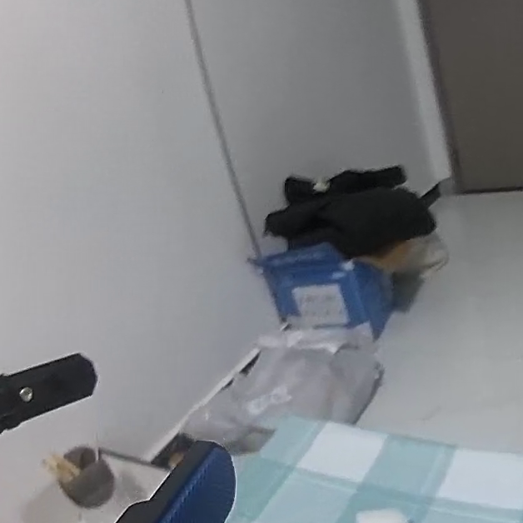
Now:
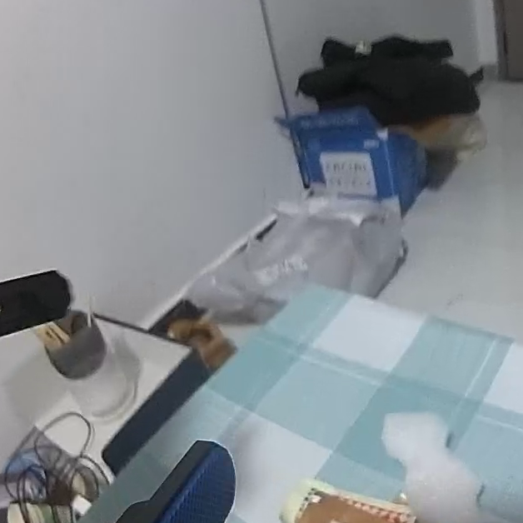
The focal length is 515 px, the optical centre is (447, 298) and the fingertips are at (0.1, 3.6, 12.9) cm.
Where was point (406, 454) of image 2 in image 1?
out of view
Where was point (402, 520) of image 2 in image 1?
out of view
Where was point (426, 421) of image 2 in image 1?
[389, 515]
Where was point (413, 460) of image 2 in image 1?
out of view
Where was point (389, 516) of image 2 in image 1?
out of view
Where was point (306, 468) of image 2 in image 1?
out of view
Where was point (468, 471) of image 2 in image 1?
out of view
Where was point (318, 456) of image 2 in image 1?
out of view
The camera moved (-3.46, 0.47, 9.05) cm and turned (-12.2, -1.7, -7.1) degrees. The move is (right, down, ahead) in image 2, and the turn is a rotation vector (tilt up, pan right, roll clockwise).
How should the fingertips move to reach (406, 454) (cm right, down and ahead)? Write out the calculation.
In image 1: out of view, so can't triangulate
Depth ≈ 27.8 cm
Right of the camera ≈ -2.3 cm
Down from the camera ≈ 8.7 cm
Offset = (right, down, depth) − fingertips = (-2.3, 8.7, 27.8) − (0.1, 3.6, 12.9) = (-2.4, 5.1, 14.9) cm
Is that point where the fingertips would close? no
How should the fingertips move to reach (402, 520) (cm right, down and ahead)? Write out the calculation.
In image 1: out of view, so can't triangulate
Depth ≈ 26.1 cm
Right of the camera ≈ -2.4 cm
Down from the camera ≈ 12.1 cm
Offset = (right, down, depth) − fingertips = (-2.4, 12.1, 26.1) − (0.1, 3.6, 12.9) = (-2.5, 8.5, 13.2) cm
Is that point where the fingertips would close? no
